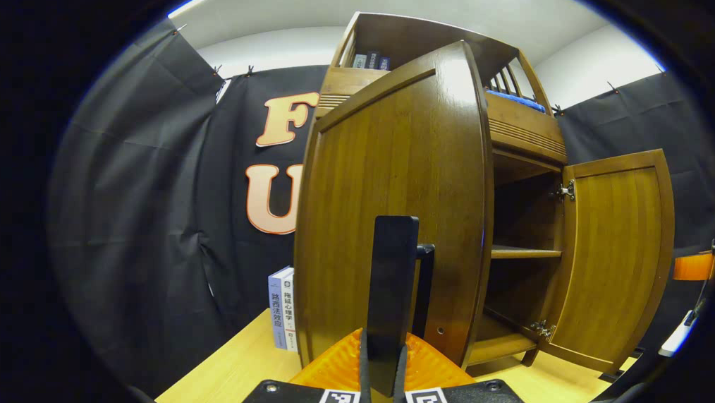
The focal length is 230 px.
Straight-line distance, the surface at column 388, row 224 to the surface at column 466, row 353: 0.112 m.
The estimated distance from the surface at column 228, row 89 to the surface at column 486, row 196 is 1.376 m.
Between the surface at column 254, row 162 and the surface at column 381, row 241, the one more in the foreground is the surface at column 381, row 241.
